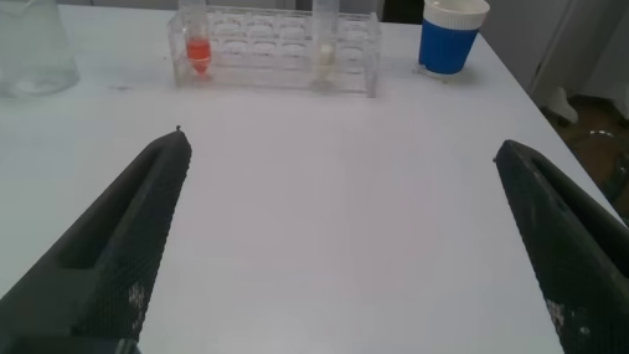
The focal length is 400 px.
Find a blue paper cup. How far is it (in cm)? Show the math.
Pixel: (454, 11)
Edges: (422, 32), (474, 37)
Apparent size = √((474 − 422)² + (37 − 32)²) = 52 px
Actual size ≈ 6.2 cm
Depth = focal length × actual size ÷ apparent size = 400 × 6.2 ÷ 52 = 47.7 cm
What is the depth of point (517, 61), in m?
1.56
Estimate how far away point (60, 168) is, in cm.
36.2
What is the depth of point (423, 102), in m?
0.48
